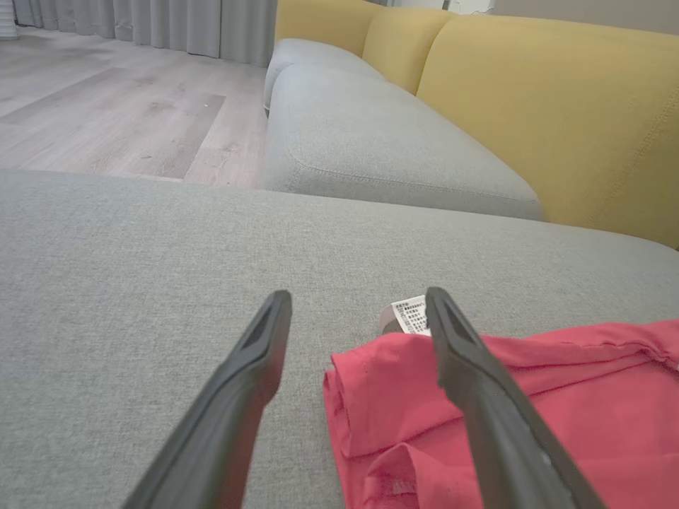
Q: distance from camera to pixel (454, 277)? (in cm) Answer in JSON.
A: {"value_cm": 30}
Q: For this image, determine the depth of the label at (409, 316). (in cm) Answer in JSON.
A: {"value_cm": 21}
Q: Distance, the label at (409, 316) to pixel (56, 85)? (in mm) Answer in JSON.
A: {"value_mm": 2286}
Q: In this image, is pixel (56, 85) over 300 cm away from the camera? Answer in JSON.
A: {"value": false}
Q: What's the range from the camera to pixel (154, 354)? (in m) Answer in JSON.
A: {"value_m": 0.19}
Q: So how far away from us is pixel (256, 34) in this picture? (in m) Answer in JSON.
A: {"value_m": 3.22}
